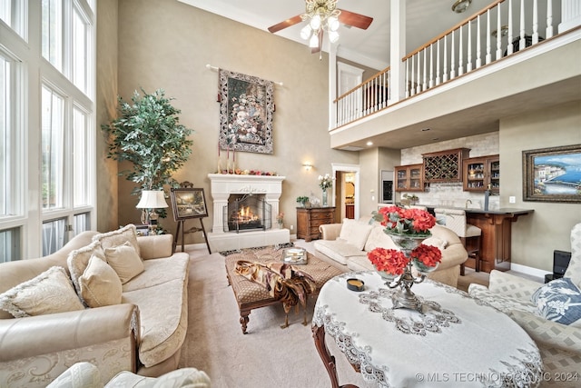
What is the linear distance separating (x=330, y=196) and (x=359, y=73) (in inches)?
156

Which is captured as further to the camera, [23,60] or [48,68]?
[48,68]

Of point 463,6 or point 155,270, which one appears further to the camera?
point 463,6

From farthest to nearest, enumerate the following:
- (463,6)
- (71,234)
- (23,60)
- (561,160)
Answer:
(463,6) > (561,160) > (71,234) > (23,60)

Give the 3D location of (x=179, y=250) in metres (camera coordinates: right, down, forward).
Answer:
(-2.28, 1.15, 4.25)

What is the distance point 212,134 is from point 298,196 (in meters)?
2.62

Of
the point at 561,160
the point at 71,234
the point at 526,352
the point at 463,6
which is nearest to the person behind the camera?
the point at 526,352

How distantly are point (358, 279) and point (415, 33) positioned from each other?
21.5ft

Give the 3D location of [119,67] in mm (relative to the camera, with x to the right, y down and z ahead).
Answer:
(-3257, -2402, 3955)

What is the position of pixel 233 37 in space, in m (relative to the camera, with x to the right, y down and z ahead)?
(-1.33, -3.67, 4.88)

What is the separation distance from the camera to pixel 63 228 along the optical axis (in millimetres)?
2375

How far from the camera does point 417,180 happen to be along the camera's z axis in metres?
5.63

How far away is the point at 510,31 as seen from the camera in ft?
8.64

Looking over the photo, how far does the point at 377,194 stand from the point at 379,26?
429 cm

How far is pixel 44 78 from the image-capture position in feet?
6.41

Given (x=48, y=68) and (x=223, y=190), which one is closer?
(x=48, y=68)

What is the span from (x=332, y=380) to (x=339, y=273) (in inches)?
46.6

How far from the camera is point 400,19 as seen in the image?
12.7ft

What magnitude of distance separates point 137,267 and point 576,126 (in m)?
5.86

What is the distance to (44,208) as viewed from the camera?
2.04 metres

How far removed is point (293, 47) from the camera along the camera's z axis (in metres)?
5.59

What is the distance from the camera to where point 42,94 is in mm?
1964

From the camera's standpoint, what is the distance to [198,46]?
179 inches
